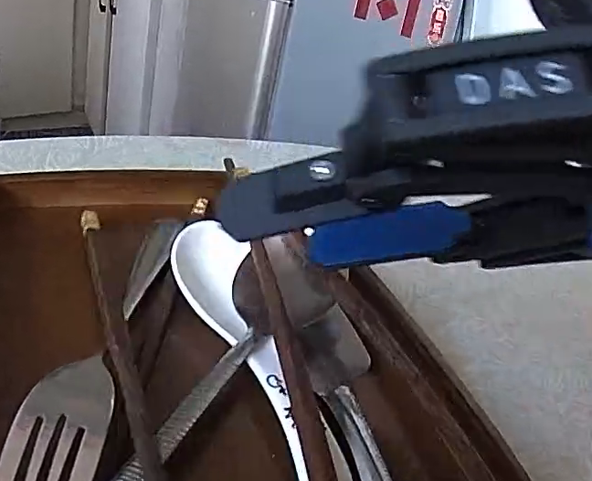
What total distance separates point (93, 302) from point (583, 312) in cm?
32.4

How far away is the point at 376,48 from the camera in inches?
38.91

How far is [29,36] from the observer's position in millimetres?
1825

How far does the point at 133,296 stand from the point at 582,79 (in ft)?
0.574

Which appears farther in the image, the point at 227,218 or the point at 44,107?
the point at 44,107

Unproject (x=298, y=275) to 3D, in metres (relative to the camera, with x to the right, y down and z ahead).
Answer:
(0.001, 0.014, 0.225)

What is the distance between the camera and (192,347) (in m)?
0.207

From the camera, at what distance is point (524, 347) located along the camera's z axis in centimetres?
29.5

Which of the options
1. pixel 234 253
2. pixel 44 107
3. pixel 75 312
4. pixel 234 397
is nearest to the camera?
pixel 234 397

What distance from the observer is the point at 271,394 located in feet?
0.590

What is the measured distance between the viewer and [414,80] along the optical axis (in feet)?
0.342

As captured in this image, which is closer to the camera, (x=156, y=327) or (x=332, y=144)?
(x=156, y=327)

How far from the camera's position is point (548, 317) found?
1.101ft

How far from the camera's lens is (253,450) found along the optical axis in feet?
0.561

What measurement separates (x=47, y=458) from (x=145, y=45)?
1262 mm

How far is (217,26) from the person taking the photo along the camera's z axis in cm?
104.4

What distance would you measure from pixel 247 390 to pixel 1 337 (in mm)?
94

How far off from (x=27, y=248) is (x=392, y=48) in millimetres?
899

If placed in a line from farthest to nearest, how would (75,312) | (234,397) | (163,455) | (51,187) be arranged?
(51,187) > (75,312) > (234,397) > (163,455)

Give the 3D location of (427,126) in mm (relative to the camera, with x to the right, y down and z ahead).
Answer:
(24, -22, 101)

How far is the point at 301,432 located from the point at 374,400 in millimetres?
54

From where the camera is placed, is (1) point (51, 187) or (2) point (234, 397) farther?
(1) point (51, 187)

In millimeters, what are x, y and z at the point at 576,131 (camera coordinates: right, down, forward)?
(54, -24, 97)
